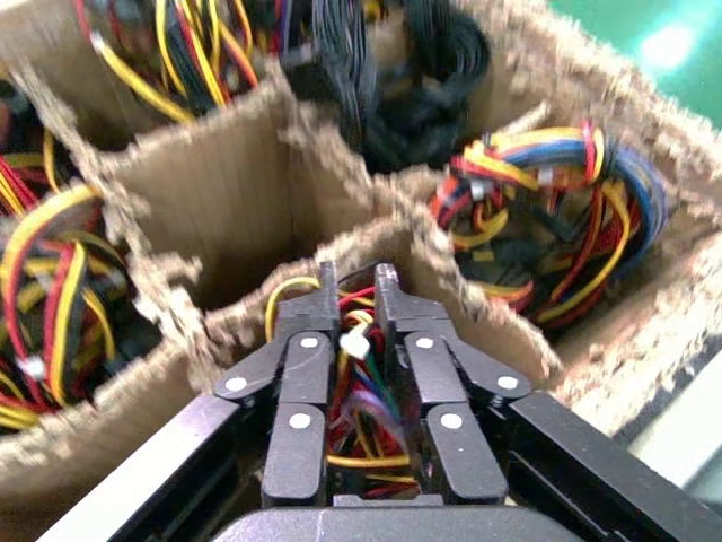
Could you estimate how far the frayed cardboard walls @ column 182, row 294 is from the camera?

about 17.5 centimeters

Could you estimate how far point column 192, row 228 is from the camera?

about 23.7 centimeters

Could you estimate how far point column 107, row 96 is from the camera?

about 23.8 centimeters

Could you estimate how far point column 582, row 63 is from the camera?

about 21.5 centimeters

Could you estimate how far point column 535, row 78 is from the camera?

about 22.9 centimeters

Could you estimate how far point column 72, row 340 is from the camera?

about 15.6 centimeters

